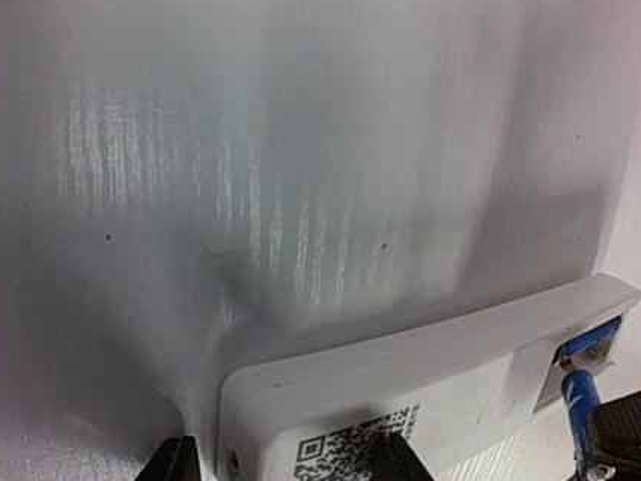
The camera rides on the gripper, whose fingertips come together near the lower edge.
How far do the fingertips need to slide left or right to match up with the QR code at (342, 456)?
right 1.2 cm
i need the depth for the QR code at (342, 456)
8.8 cm
